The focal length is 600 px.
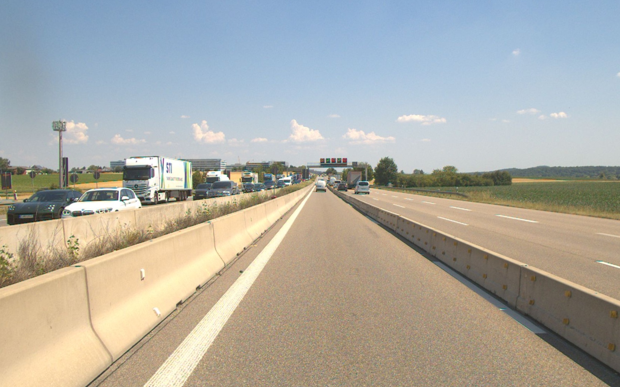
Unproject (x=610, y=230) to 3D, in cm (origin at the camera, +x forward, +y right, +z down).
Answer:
(2137, 1085, 127)

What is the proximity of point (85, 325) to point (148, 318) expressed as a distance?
1.33 m

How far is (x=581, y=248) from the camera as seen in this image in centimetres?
1488

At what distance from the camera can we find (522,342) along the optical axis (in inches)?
238

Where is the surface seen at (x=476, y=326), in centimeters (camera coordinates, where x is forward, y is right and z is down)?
(660, 184, 140)

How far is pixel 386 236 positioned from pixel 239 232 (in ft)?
18.1

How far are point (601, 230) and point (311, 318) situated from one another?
58.9 ft

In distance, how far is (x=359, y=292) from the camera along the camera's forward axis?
8638mm

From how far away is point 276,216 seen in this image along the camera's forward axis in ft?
80.7

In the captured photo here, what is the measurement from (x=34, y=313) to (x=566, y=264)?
10.5 m

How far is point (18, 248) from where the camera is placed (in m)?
9.90

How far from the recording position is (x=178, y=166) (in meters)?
60.9

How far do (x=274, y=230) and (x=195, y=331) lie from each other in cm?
1337

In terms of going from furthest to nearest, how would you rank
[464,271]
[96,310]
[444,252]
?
[444,252]
[464,271]
[96,310]

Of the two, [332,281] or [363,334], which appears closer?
[363,334]

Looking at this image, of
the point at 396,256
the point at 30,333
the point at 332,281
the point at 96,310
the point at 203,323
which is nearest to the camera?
the point at 30,333

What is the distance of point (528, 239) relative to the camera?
17.4 meters

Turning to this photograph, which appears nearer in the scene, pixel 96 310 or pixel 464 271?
pixel 96 310

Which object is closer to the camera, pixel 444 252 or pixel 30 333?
pixel 30 333

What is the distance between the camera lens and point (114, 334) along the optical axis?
5.39m

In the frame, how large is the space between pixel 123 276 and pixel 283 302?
2488mm

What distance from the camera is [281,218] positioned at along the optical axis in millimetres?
26324

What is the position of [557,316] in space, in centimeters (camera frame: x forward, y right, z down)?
(646, 268, 127)
